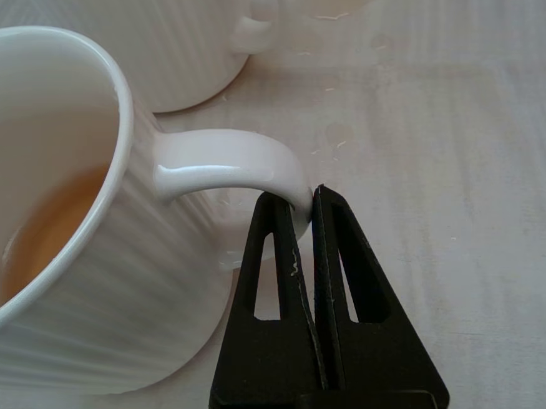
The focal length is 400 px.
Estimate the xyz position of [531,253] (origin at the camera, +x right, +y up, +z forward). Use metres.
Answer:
(0.107, -0.020, 0.165)

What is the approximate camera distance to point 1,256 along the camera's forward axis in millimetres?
150

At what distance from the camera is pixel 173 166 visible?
0.100 metres

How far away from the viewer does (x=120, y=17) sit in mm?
166

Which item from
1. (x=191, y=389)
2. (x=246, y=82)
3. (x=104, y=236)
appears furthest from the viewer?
(x=246, y=82)

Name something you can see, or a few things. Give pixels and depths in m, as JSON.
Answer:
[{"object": "little pale tea", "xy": [53, 226], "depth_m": 0.158}]

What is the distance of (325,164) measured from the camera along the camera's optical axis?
19.7 centimetres

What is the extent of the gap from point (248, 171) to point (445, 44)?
17.9 cm

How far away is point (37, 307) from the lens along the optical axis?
8.0 centimetres

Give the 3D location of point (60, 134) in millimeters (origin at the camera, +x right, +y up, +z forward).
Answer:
(-76, 25, 142)

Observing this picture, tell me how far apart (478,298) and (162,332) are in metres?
0.122

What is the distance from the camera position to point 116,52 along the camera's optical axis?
181 mm

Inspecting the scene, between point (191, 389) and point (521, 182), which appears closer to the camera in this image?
point (191, 389)

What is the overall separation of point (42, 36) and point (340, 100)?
0.143 m

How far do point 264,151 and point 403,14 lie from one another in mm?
184

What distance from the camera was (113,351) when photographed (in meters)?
0.112

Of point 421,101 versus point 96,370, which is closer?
point 96,370

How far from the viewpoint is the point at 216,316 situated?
153 millimetres
